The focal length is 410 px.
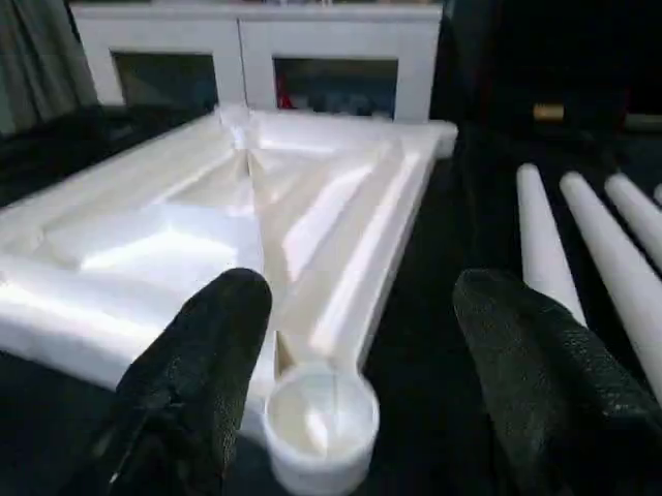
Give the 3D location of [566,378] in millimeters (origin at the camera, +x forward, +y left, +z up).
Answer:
(65, -38, -20)

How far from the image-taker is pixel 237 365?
0.264 feet

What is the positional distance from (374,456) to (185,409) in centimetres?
17.0

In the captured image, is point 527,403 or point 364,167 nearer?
point 527,403

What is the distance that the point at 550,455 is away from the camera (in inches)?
2.65

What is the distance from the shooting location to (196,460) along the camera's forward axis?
6.4 centimetres

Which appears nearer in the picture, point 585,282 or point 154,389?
point 154,389

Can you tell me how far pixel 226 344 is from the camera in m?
0.07

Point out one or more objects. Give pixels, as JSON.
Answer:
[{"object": "legs", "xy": [543, 238]}]

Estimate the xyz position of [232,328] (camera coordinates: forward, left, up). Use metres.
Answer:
(0.077, 0.019, -0.014)

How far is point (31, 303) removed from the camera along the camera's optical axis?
0.832ft

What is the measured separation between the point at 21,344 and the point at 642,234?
0.47 meters

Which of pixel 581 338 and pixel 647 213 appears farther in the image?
pixel 647 213

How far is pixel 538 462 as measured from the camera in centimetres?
7.0

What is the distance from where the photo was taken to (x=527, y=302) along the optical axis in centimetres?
8.2

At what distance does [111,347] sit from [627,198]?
0.45 meters

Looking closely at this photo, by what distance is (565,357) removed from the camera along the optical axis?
0.223 feet
